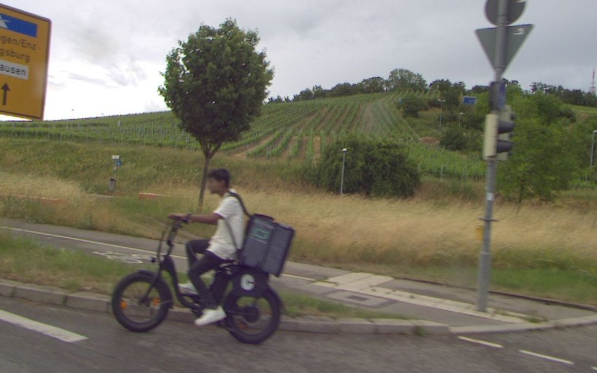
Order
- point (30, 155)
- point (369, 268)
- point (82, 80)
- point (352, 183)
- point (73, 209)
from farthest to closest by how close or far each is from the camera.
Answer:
1. point (30, 155)
2. point (352, 183)
3. point (73, 209)
4. point (369, 268)
5. point (82, 80)

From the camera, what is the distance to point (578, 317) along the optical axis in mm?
9006

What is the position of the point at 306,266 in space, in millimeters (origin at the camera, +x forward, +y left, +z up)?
(11366, -149, -1496)

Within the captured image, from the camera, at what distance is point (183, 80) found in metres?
17.1

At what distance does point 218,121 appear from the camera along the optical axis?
56.7 ft

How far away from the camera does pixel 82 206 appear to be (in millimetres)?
15861

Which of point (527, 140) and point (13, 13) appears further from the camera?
point (527, 140)

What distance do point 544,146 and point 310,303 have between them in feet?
80.7

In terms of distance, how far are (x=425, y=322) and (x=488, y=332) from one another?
3.05 feet

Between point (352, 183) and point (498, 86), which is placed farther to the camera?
point (352, 183)

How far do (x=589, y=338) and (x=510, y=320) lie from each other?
3.15 feet

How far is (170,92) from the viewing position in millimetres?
17342

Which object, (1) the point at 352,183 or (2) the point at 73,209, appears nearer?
(2) the point at 73,209

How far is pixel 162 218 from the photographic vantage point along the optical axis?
19.9m

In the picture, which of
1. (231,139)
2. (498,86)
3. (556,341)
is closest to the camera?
(556,341)

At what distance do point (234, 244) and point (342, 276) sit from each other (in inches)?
199

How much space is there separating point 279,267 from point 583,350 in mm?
3949

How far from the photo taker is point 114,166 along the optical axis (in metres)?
47.9

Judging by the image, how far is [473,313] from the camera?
27.5 ft

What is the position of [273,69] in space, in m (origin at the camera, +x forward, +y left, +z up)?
(18.63, 0.83, 3.56)

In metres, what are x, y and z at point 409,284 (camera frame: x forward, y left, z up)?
(10.34, -1.93, -1.67)

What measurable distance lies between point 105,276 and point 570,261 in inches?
439

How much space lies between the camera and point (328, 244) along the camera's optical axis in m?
12.2
